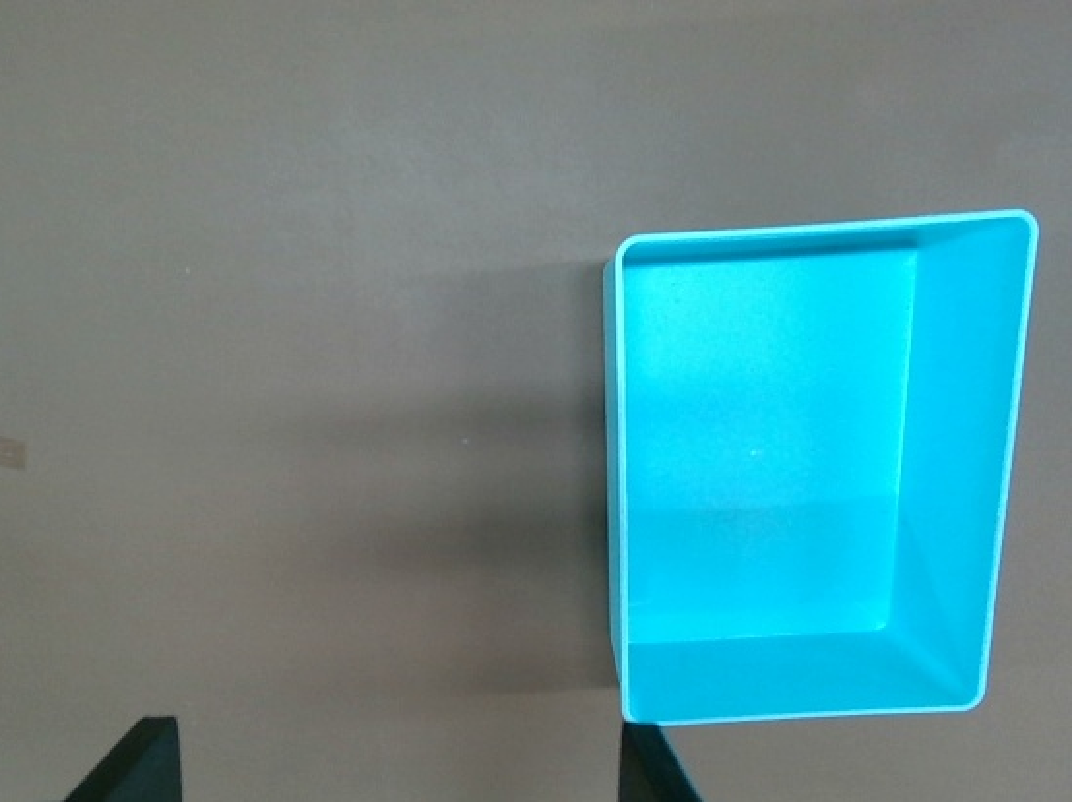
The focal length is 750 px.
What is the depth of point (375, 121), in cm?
51.3
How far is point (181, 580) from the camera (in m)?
0.60
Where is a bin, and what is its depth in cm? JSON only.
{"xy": [762, 465], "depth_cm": 56.2}
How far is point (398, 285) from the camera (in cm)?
53.8
